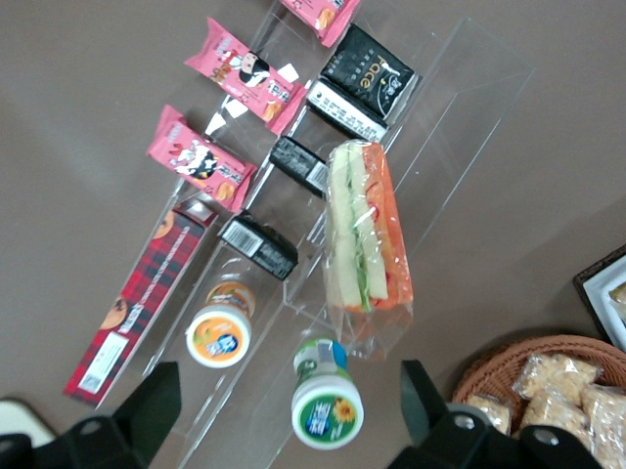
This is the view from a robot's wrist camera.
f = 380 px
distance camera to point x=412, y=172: 48.2 cm
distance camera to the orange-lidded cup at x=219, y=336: 33.1 cm
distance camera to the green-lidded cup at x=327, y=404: 28.3 cm
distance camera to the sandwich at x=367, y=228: 26.9 cm
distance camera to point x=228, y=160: 40.2 cm
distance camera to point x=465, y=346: 53.9 cm
